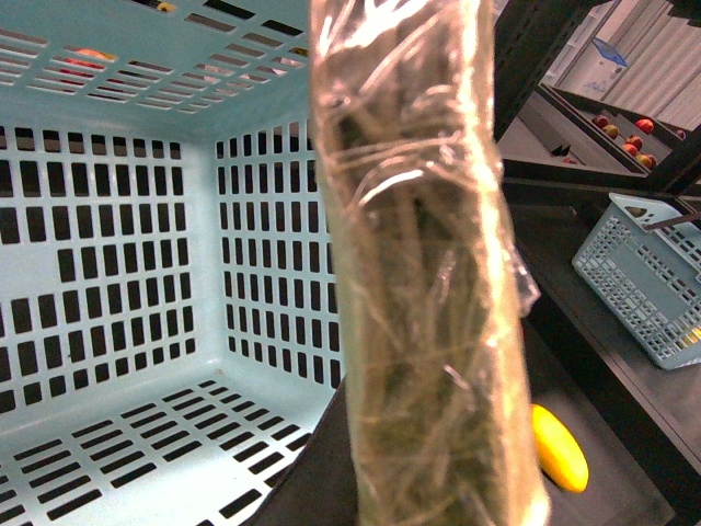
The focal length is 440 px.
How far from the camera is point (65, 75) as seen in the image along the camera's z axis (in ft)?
0.670

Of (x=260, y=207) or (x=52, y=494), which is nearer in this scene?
(x=52, y=494)

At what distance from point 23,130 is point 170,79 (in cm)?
10.0

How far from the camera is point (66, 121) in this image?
246 mm

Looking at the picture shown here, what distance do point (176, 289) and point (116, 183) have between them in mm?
86

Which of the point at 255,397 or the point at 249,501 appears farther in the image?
the point at 255,397

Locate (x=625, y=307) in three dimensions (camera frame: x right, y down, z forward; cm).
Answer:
(59.3, 8.3, 93.2)

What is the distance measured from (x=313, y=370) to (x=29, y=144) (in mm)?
222

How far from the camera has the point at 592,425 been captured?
72.9 centimetres

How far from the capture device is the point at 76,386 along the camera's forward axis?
11.31 inches

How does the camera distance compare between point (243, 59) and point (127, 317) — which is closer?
point (243, 59)

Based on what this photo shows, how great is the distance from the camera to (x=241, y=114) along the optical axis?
27.4cm

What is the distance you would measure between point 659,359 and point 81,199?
1028 millimetres

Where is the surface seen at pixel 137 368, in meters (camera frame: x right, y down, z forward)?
(-0.154, 0.072, 0.314)

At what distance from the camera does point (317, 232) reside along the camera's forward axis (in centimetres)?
28.3

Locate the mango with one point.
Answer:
[559, 447]

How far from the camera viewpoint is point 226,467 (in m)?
0.249

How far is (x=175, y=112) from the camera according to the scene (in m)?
0.272
